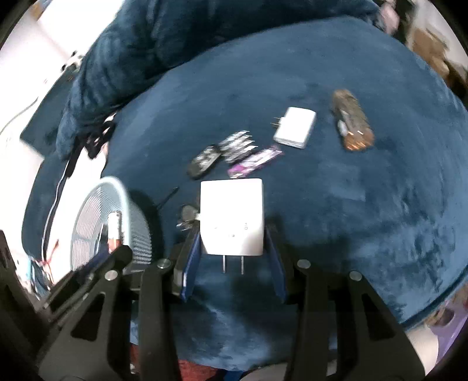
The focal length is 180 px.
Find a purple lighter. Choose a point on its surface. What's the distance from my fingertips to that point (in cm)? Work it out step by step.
Where the fingertips would meet: pixel (233, 237), depth ≈ 12.9 cm
Purple lighter: pixel (256, 161), depth ≈ 24.4 cm
Forward = object depth - fingertip depth = 24.4 - 12.9 = 11.5 cm
Right of the fingertips ≈ 3.3 cm
Down from the fingertips ≈ -7.2 cm
Total distance = sqrt(forward^2 + right^2 + down^2) = sqrt(11.5^2 + 3.3^2 + (-7.2)^2) = 14.0 cm
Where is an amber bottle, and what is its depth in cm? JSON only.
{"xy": [352, 120], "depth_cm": 17.5}
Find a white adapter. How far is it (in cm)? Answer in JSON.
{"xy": [295, 130], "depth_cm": 22.7}
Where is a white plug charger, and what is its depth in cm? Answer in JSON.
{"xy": [232, 215], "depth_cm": 10.5}
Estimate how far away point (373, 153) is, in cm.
18.3
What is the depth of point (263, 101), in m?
0.29
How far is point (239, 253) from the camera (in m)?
0.10
